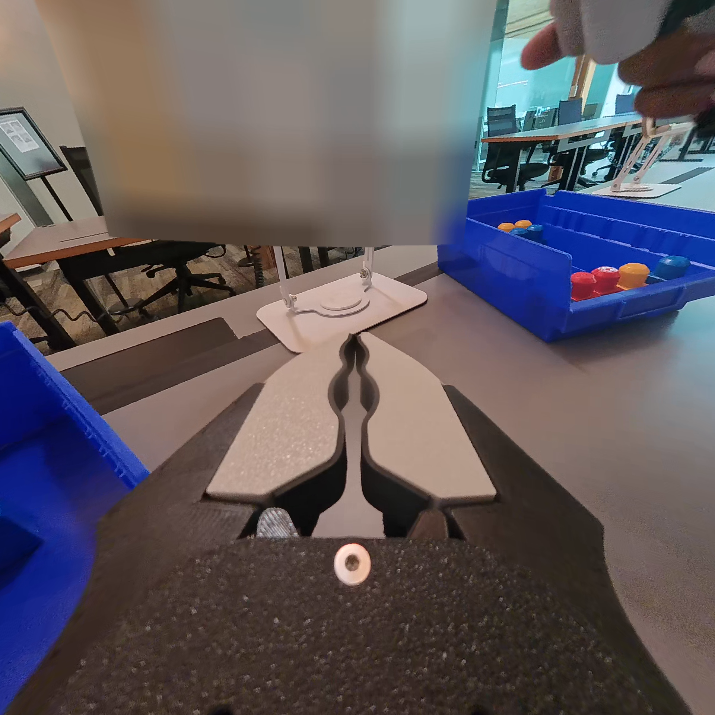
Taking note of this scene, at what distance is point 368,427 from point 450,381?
0.241 m

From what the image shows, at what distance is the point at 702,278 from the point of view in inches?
12.40

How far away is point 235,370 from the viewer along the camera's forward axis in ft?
1.150

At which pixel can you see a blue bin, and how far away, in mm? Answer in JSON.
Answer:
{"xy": [542, 309], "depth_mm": 324}

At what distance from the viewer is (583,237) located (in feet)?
1.504

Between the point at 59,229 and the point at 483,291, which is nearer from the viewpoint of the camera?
the point at 483,291

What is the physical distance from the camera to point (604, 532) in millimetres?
183

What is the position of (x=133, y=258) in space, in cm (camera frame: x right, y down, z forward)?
(-101.4, -45.0, 136.1)

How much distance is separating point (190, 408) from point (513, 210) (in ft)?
1.911

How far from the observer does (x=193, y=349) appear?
15.56 inches

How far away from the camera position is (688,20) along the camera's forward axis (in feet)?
0.455

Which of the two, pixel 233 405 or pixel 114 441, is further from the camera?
pixel 114 441

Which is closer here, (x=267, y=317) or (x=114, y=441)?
(x=114, y=441)

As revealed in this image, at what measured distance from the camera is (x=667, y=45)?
0.481ft

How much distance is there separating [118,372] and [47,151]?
2.451 m

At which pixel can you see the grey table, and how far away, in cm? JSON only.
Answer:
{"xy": [542, 406], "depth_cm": 26.5}

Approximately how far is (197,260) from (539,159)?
409.5 centimetres

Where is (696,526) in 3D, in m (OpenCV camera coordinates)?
(0.204, 0.101, 0.181)

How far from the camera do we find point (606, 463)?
0.218 m
